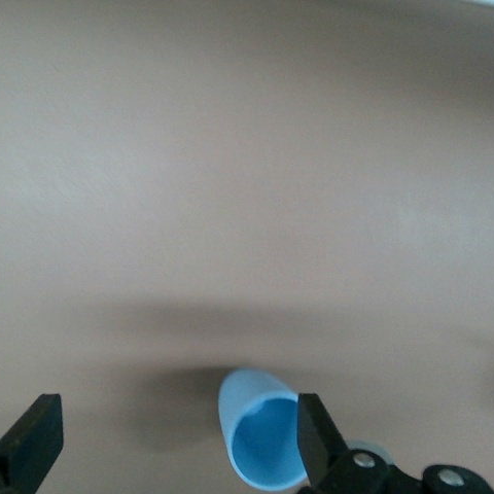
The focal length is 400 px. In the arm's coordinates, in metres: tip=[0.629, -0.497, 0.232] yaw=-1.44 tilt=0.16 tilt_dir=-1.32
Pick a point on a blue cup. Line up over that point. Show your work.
Blue cup: pixel (262, 467)
Where the gripper would land: (158, 299)
Error right in the picture ≈ 0.075 m
Error up in the picture ≈ -0.124 m
Picture right, in the arm's axes = (cos(yaw), sin(yaw)) = (cos(-1.44), sin(-1.44)) = (0.130, -0.991)
Picture up, in the arm's axes = (-sin(yaw), cos(yaw)) = (0.991, 0.130)
Move = error right × picture right + error up × picture up = 0.075 × (0.130, -0.991) + (-0.124) × (0.991, 0.130) = (-0.113, -0.090) m
Target = tip + move = (0.629, -0.497) + (-0.113, -0.090) = (0.516, -0.587) m
Length of the move = √((-0.113)² + (-0.090)²) = 0.144 m
Lined up to begin with (within 0.02 m)? 0.144 ≥ 0.02, so no
